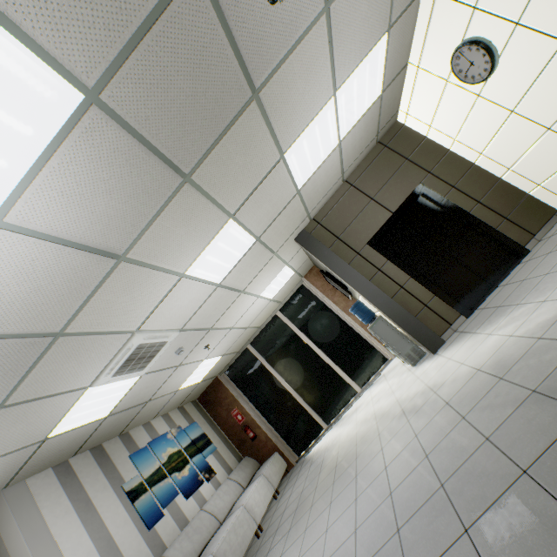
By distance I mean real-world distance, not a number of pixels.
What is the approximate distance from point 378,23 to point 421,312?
417 cm

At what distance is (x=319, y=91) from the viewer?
10.6 feet

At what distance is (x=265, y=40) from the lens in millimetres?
2295

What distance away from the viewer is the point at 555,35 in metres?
2.88

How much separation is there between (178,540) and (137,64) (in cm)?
672

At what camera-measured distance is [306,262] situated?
7.56 m

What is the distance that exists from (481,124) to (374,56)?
6.94 ft

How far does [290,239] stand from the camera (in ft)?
18.4

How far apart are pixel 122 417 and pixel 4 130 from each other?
5.32 m

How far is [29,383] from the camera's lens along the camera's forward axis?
9.53 feet

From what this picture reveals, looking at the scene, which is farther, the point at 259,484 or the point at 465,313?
the point at 259,484

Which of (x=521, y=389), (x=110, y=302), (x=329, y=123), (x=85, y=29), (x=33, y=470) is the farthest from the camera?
(x=33, y=470)

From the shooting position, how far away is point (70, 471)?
4680mm

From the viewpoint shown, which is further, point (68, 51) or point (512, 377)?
point (512, 377)

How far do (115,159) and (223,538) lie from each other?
5.80 meters

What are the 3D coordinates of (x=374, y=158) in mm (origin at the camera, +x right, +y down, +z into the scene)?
(1922, -2392, 5566)

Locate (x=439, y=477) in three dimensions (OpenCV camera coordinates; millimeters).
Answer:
(1303, 1605, 2248)

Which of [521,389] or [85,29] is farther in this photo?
[521,389]

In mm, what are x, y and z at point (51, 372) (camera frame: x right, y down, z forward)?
(-2485, 1035, 3053)

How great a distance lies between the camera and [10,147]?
1574mm

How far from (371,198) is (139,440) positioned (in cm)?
706

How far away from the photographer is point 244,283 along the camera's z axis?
537 cm

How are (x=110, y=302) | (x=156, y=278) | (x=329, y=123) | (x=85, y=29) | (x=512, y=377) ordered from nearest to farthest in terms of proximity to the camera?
(x=85, y=29) < (x=512, y=377) < (x=110, y=302) < (x=156, y=278) < (x=329, y=123)
